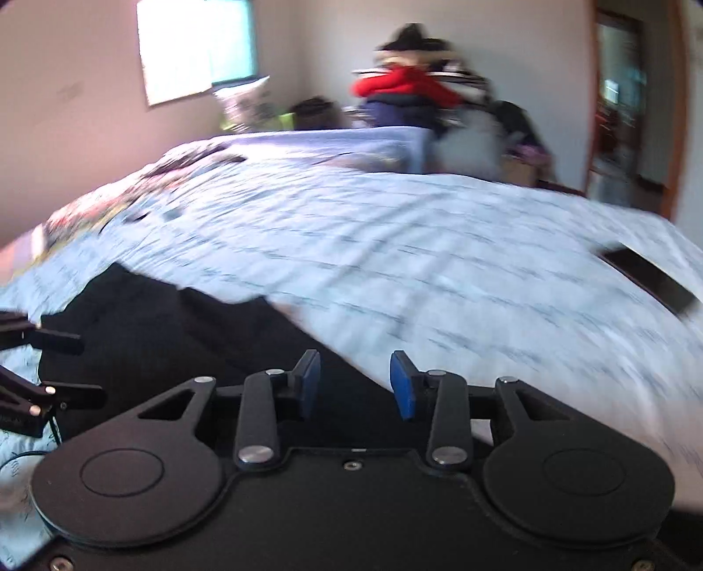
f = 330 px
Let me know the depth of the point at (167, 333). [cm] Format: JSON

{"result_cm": 26.8}

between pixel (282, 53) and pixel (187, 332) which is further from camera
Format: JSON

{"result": "pixel (282, 53)"}

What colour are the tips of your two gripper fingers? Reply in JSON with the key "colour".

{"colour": "blue"}

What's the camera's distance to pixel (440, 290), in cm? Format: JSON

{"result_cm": 30.6}

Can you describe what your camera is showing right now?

Past my gripper there is a bed with a dark cloth and a flat device lying on it, in a room with a window, a pile of clothes and fabrics, and a doorway at the back.

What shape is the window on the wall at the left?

It looks roughly rectangular.

